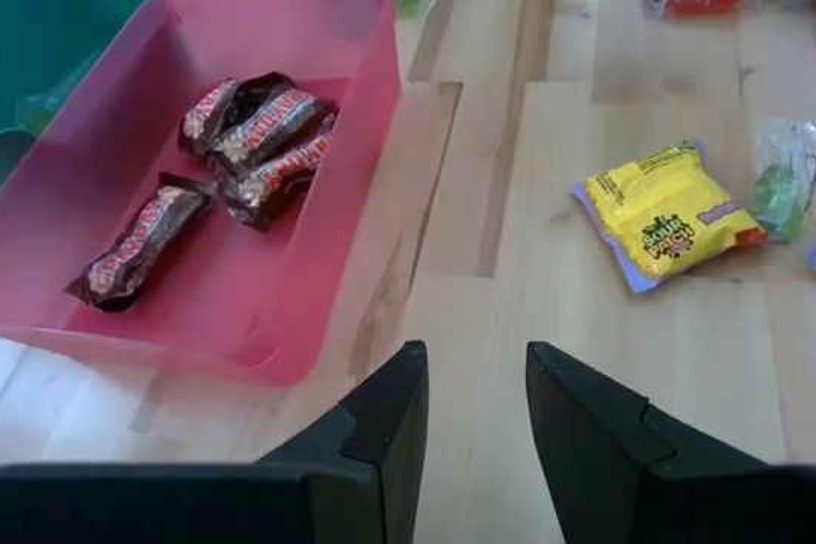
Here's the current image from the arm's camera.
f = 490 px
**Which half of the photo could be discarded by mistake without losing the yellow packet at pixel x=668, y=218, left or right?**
Left.

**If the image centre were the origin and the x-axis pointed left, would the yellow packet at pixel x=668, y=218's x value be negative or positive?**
Negative.

